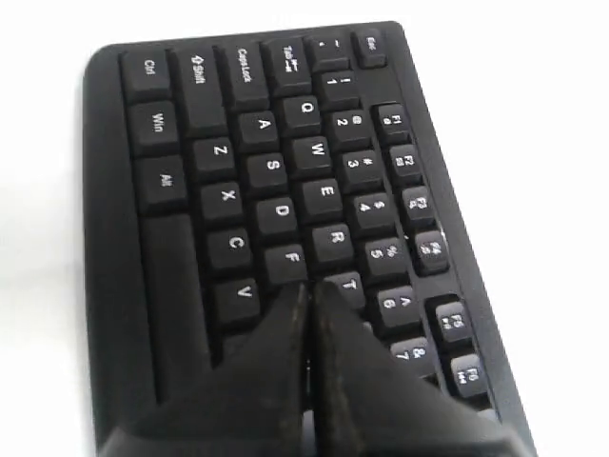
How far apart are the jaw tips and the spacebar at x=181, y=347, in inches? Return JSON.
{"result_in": 2.2}
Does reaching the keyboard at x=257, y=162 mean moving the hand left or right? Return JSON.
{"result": "left"}
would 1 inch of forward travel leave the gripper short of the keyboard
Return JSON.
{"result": true}
